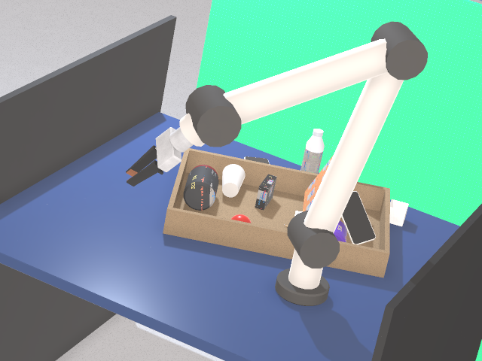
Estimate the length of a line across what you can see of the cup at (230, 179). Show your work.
Physical span ≈ 5.7 cm
Edges: (222, 177), (241, 183)
Span in pixels = √((241 - 222)² + (183 - 177)²) = 20 px
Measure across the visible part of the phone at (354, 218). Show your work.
Physical span ≈ 6.6 cm
Edges: (344, 223), (366, 214)
Span in pixels = √((366 - 344)² + (223 - 214)²) = 24 px
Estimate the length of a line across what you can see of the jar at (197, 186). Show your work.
Physical span ≈ 8.5 cm
Edges: (186, 183), (216, 191)
Span in pixels = √((216 - 186)² + (191 - 183)²) = 31 px
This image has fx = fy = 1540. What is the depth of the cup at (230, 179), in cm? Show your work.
Distance = focal length · physical span / span in pixels = 1540 · 5.7 / 20 = 438.9 cm
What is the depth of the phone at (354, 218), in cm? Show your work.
Distance = focal length · physical span / span in pixels = 1540 · 6.6 / 24 = 423.5 cm
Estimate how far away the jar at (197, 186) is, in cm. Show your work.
Distance = focal length · physical span / span in pixels = 1540 · 8.5 / 31 = 422.3 cm
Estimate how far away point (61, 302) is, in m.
4.640
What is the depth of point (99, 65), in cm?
431.2
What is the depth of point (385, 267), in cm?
407.7
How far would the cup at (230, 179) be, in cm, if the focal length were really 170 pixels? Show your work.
Distance = focal length · physical span / span in pixels = 170 · 5.7 / 20 = 48.5 cm
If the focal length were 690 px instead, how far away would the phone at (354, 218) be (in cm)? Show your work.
Distance = focal length · physical span / span in pixels = 690 · 6.6 / 24 = 189.8 cm
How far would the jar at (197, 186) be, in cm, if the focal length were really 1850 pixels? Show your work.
Distance = focal length · physical span / span in pixels = 1850 · 8.5 / 31 = 507.3 cm
